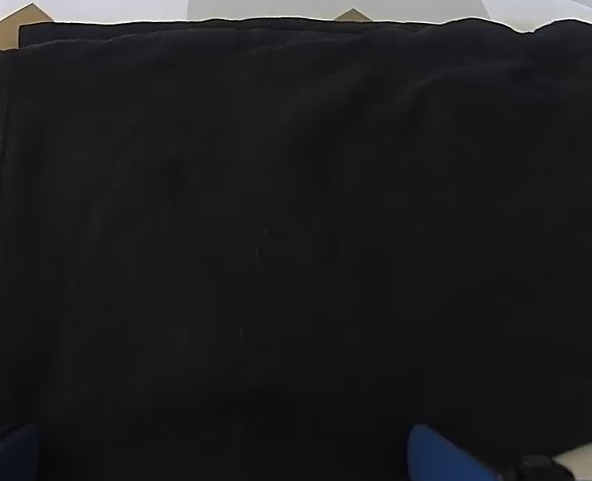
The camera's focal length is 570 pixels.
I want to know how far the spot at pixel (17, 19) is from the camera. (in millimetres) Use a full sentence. The spot at pixel (17, 19) is at a depth of 257 millimetres.
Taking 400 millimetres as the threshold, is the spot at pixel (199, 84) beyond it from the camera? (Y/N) N.
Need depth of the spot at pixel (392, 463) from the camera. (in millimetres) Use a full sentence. The depth of the spot at pixel (392, 463) is 151 millimetres.
